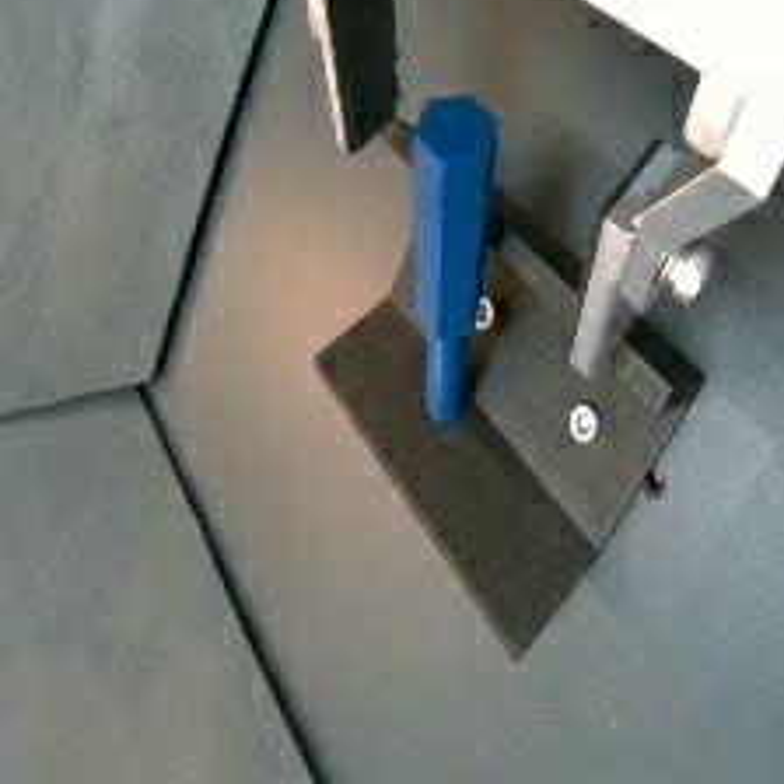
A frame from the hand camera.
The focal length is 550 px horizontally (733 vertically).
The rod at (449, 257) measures 2.1 cm across.
